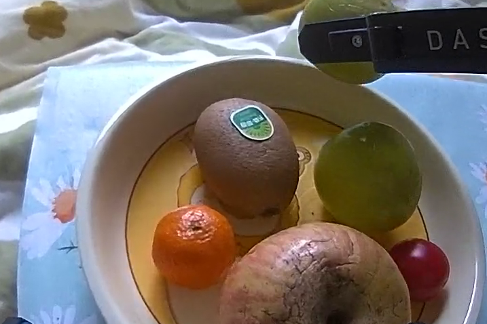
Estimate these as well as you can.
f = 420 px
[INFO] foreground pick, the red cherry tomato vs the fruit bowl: red cherry tomato
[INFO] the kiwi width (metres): 0.046
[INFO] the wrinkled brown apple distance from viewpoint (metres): 0.126
